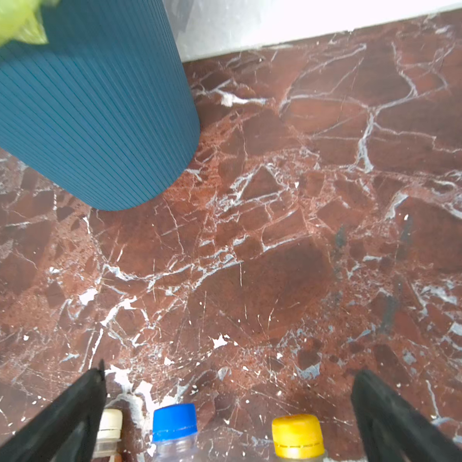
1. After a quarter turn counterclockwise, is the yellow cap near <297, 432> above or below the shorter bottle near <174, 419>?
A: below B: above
B
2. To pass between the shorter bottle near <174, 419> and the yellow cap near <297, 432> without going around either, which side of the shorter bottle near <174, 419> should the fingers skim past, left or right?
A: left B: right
B
